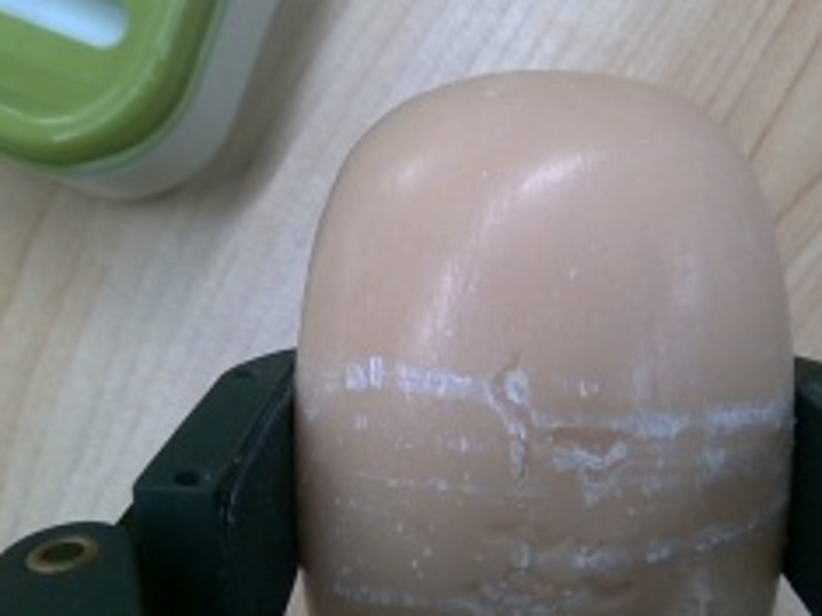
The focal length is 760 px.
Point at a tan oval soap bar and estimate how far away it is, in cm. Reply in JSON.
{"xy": [543, 393], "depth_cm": 6.7}
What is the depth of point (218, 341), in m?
0.155
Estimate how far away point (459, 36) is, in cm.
14.9
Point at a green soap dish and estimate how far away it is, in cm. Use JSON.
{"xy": [75, 71], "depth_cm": 14.7}
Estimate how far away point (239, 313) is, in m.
0.154
